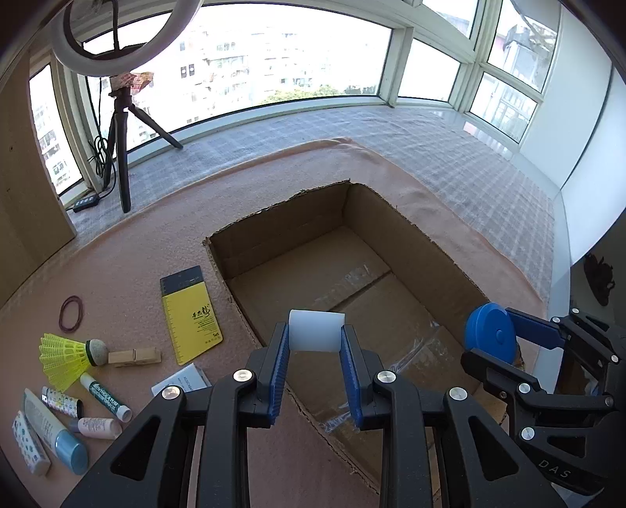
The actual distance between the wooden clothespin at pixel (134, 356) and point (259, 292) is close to 14.0 centimetres.
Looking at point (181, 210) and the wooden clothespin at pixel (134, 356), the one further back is point (181, 210).
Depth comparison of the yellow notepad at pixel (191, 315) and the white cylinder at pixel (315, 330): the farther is the yellow notepad.
